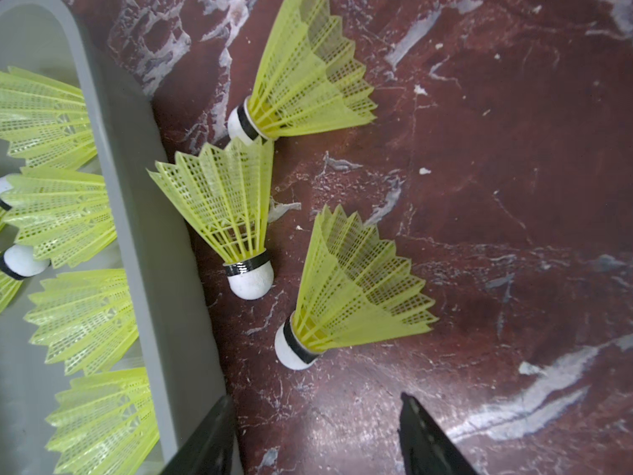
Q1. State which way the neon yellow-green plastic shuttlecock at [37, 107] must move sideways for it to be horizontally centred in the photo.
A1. right

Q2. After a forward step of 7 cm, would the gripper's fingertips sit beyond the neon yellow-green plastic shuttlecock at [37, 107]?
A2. no

